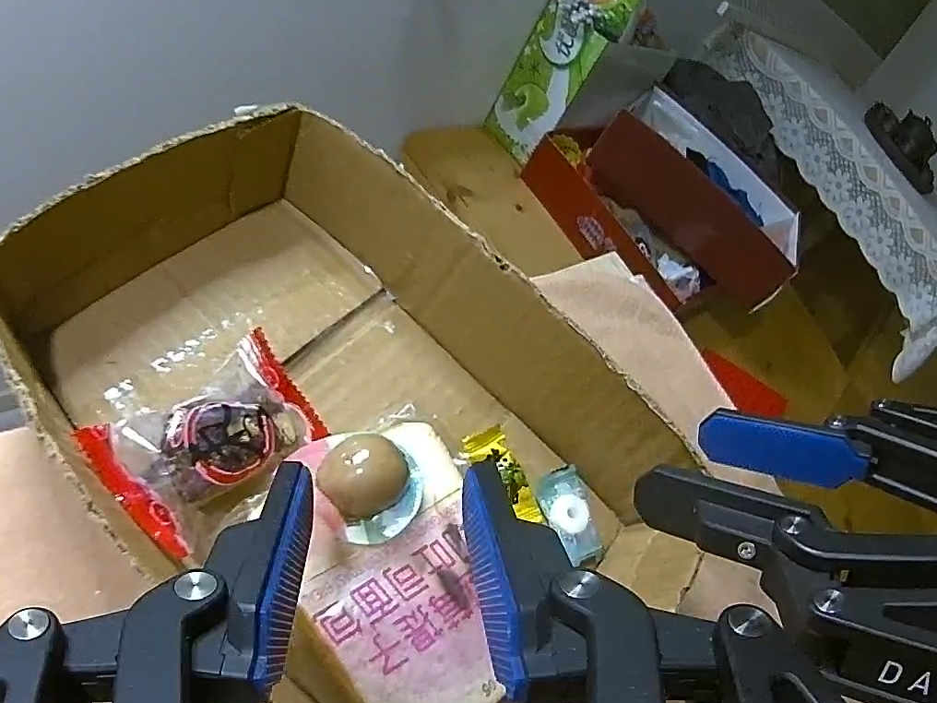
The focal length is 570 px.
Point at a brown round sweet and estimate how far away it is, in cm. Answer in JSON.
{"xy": [364, 474], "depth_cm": 17.1}
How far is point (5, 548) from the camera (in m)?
0.167
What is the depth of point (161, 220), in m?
0.235
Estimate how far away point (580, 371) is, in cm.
22.4
